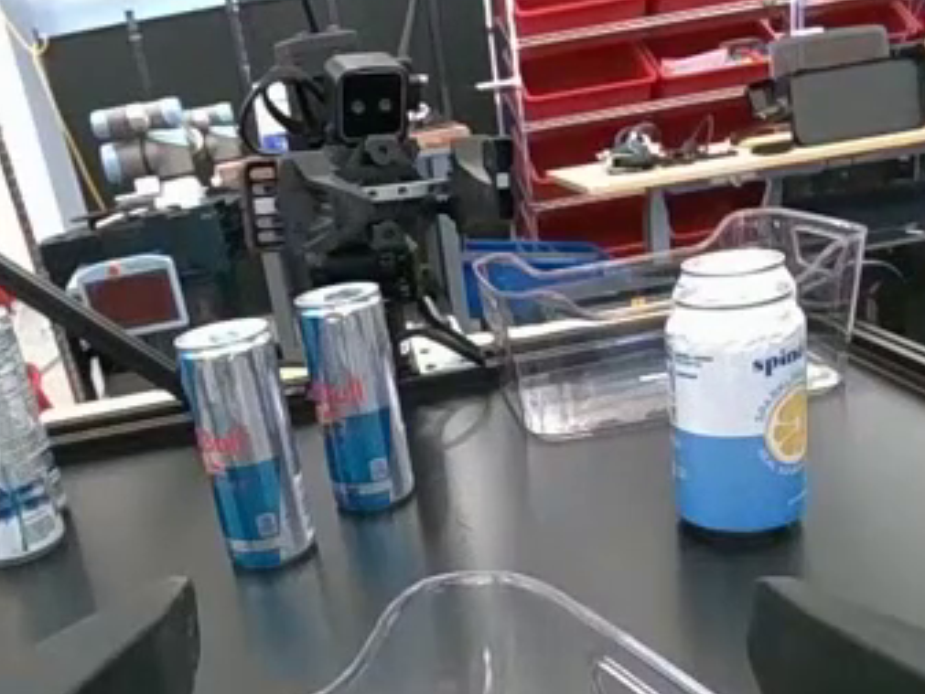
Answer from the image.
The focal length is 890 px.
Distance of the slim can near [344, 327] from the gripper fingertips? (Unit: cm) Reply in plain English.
Something like 43.2 centimeters.
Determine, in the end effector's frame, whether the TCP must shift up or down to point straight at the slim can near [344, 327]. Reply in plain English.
Shift down.
